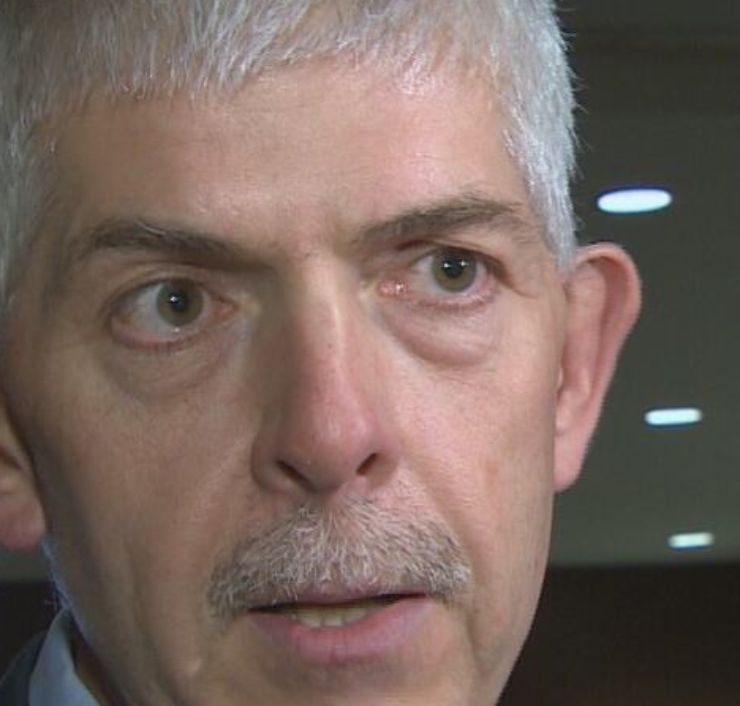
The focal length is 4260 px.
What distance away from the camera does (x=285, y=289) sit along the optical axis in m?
1.60

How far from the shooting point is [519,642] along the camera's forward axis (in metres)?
1.70

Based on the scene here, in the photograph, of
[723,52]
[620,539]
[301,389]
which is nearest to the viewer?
[301,389]

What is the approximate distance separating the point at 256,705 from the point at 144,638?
0.07m

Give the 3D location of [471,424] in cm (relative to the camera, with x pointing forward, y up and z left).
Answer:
(165, -3, -4)

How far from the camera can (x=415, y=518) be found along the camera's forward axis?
1601mm

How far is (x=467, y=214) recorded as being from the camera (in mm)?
1670

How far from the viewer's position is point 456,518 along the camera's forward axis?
1628mm

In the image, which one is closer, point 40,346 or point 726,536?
point 40,346

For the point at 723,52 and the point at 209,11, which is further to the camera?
the point at 723,52

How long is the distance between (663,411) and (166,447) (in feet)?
32.6

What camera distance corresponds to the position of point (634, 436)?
39.6 feet

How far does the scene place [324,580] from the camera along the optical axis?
1.57 m

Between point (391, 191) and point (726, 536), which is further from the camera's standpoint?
point (726, 536)

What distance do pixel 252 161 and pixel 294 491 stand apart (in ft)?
0.42

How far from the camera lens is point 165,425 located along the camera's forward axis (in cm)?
162

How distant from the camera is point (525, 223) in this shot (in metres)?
1.73

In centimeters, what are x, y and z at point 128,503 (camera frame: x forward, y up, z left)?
(163, -6, 9)

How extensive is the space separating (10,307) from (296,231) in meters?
0.18

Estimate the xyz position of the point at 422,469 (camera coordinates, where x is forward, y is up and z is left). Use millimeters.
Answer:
(1613, -44, -20)

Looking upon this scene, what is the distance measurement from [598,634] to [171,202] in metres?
16.0

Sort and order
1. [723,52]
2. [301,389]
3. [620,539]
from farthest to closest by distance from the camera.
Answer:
[620,539]
[723,52]
[301,389]

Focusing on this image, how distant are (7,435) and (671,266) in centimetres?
706
